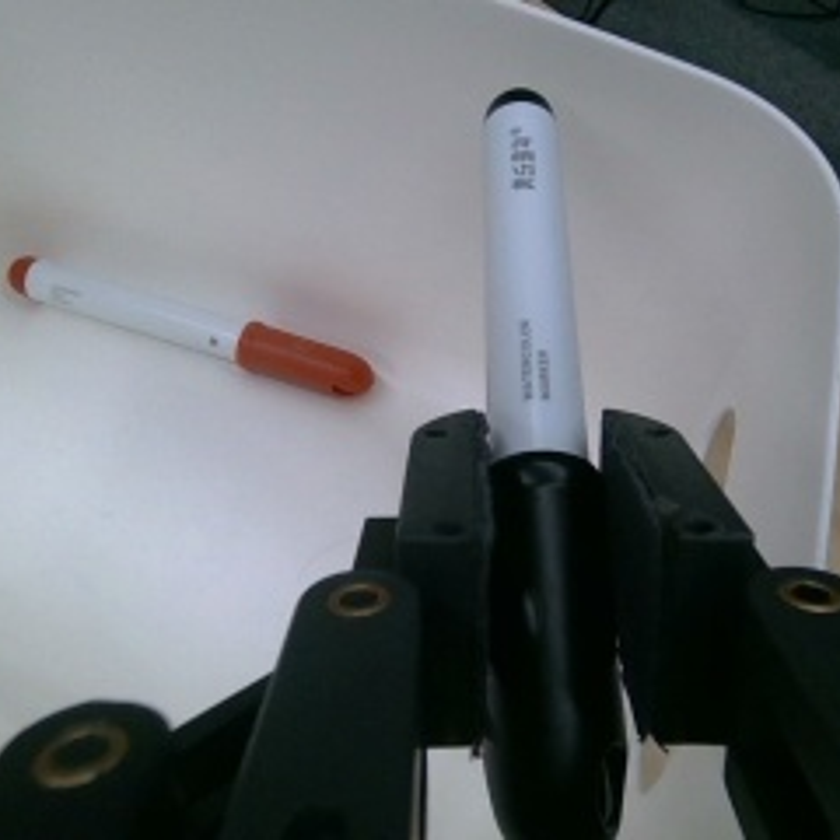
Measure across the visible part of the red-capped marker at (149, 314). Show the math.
Real span ≈ 13.5 cm
Opposite edges: (8, 271), (373, 383)
Span in the image = √((373 - 8)² + (383 - 271)²) = 382 px
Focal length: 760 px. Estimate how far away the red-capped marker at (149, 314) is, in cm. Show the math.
Distance = focal length · real span / span in the image = 760 · 13.5 / 382 = 26.9 cm
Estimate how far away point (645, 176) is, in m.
0.18
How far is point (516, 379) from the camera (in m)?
0.11
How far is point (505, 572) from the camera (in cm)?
9.4
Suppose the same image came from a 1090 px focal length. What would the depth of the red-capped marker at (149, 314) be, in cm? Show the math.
Distance = focal length · real span / span in the image = 1090 · 13.5 / 382 = 38.5 cm
